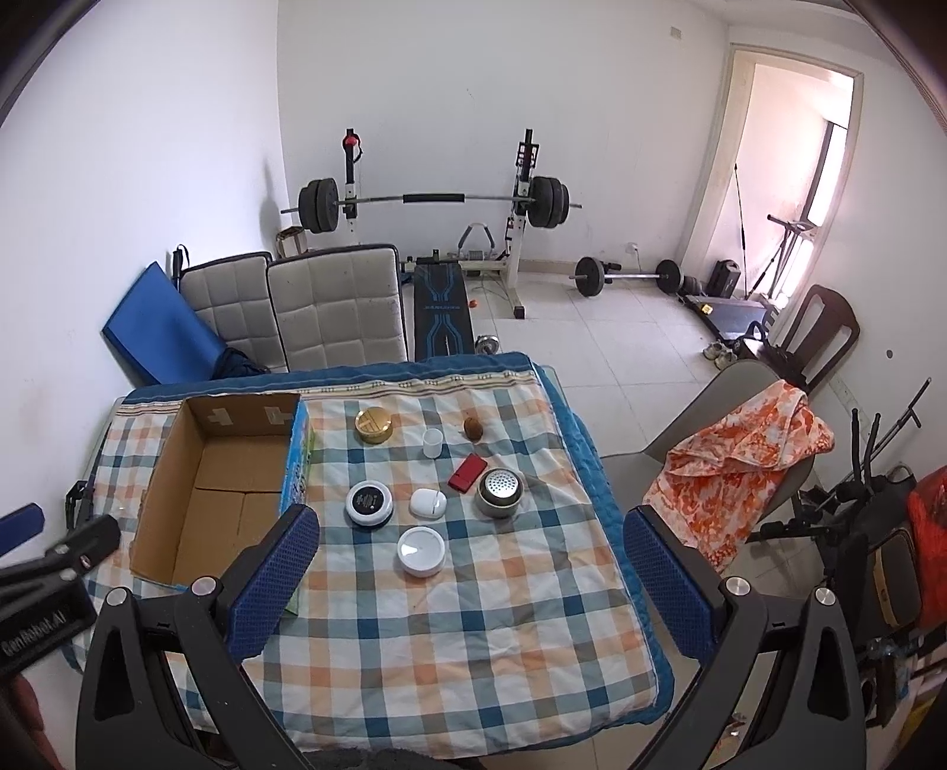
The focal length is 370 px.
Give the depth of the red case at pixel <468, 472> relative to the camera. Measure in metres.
Approx. 0.611 metres.
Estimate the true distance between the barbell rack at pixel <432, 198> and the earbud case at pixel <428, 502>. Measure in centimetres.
Approx. 183.3 centimetres.
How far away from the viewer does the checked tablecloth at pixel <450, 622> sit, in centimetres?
Approx. 43.8 centimetres.
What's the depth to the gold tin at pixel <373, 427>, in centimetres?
Approx. 64.0 centimetres.
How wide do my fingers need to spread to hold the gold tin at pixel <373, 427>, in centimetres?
Approx. 7.0 centimetres.
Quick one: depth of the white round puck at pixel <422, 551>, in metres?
Approx. 0.488 metres.
